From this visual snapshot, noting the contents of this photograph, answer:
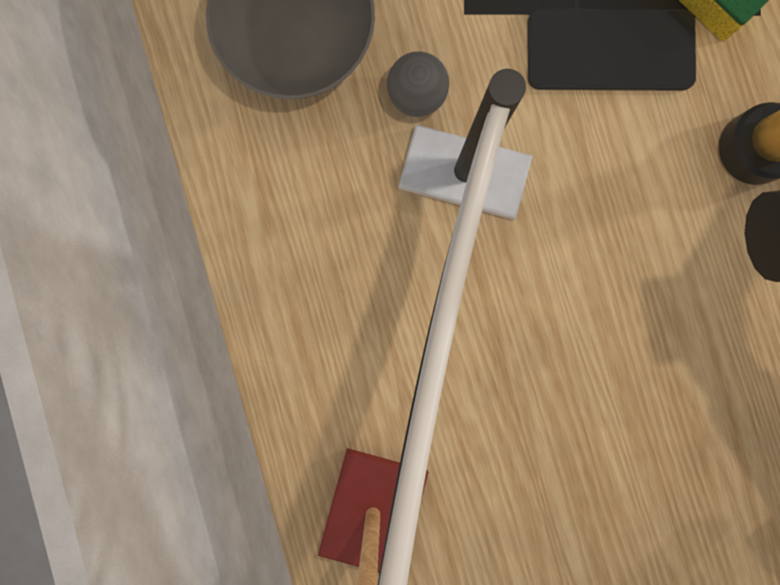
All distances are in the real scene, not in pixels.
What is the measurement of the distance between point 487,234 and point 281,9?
0.288m

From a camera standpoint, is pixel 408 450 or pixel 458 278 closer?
pixel 408 450

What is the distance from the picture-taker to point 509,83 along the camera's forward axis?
393mm

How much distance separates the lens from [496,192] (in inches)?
23.89

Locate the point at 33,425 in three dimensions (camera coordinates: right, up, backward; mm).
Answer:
(-221, -82, -410)

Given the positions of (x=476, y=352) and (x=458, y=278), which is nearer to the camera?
(x=458, y=278)

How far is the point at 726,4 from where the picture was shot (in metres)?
0.588

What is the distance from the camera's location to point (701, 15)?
62.0 centimetres

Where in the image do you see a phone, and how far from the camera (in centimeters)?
(612, 49), 61.9 centimeters

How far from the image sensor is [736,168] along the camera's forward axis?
60.5 cm

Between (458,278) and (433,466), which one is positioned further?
(433,466)

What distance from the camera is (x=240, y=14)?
24.14 inches

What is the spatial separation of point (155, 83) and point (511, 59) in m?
0.339

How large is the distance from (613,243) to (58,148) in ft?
1.617

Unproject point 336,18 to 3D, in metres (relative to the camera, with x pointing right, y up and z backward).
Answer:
(-0.051, 0.258, -0.624)

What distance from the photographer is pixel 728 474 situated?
610 millimetres

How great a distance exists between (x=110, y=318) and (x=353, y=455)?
0.240 metres

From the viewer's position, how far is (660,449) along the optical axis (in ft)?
2.003
